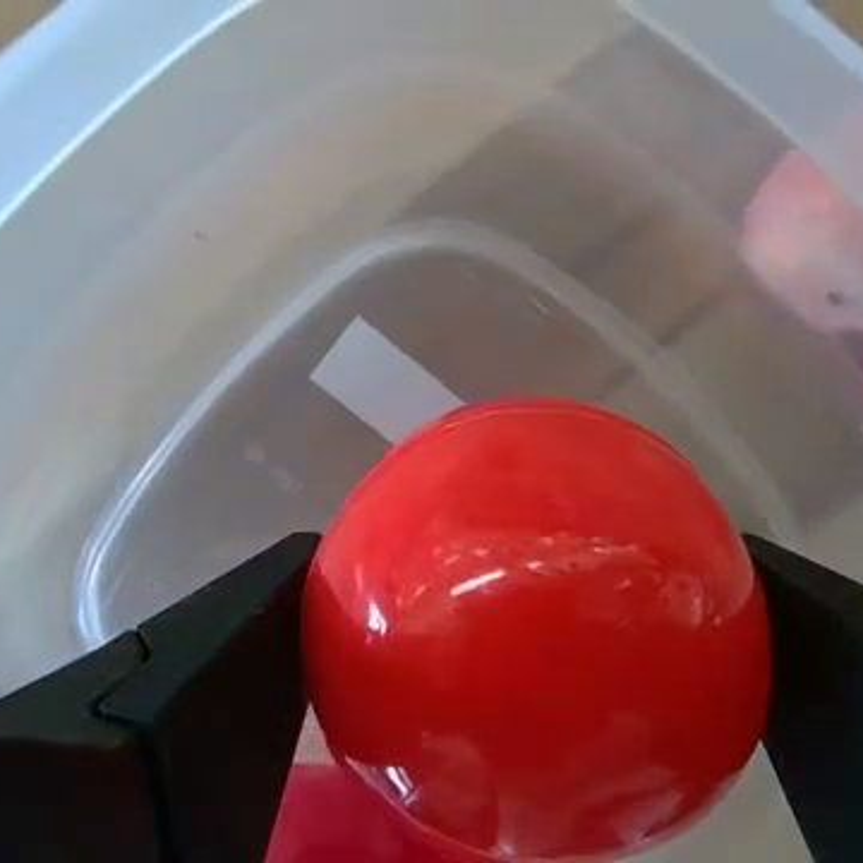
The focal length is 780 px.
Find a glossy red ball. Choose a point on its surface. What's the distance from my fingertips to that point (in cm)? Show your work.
Where the fingertips would meet: at (538, 574), depth ~ 11.0 cm
Glossy red ball: at (528, 629), depth ~ 7.4 cm
Forward = object depth - fingertip depth = 7.4 - 11.0 = -3.6 cm
Right of the fingertips ~ -0.4 cm
Down from the fingertips ~ -0.1 cm
Distance = sqrt(forward**2 + right**2 + down**2) = sqrt((-3.6)**2 + (-0.4)**2 + (-0.1)**2) = 3.6 cm
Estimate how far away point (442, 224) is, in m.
0.123
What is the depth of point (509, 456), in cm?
8.0
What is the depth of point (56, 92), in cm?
11.1
